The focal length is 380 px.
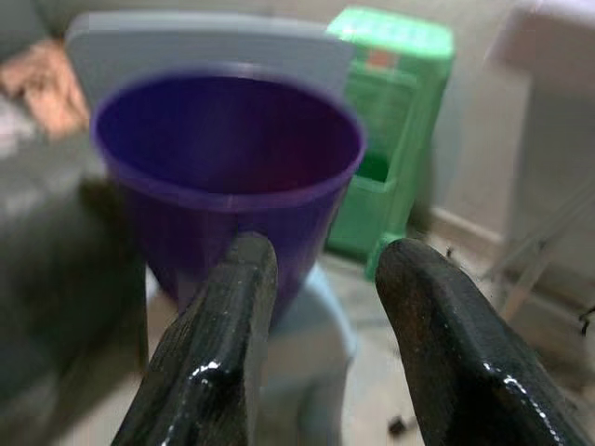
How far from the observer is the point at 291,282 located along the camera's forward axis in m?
0.437

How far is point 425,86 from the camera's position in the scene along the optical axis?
2.532 ft

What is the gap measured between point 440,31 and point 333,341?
0.737 m

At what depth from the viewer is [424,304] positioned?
7.2cm

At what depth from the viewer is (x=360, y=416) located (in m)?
0.796

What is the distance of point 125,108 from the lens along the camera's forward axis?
42.5 centimetres

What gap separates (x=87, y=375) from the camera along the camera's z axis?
811 mm

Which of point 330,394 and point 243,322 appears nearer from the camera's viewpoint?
point 243,322

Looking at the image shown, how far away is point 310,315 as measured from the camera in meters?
0.601

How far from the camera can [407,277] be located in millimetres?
81

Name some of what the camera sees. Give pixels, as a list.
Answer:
- bin (228, 159)

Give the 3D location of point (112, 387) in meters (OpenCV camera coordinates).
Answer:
(-0.402, 0.358, 0.803)

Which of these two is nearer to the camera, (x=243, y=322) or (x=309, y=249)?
(x=243, y=322)

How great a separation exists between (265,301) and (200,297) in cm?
1.5

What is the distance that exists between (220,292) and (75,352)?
875mm

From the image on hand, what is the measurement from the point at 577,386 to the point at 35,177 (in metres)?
1.205

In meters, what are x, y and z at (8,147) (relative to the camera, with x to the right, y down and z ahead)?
(-0.484, -0.124, 0.624)
